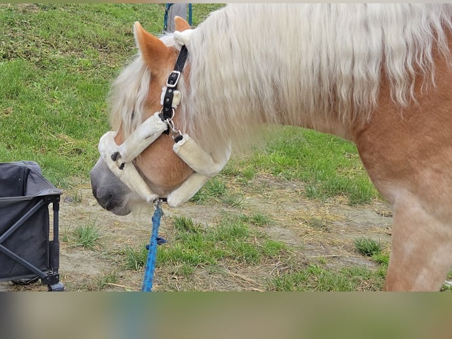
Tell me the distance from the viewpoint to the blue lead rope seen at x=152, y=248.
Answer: Somewhere near 2.05m.
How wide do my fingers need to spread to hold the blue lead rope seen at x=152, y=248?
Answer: My estimate is 0.03m.
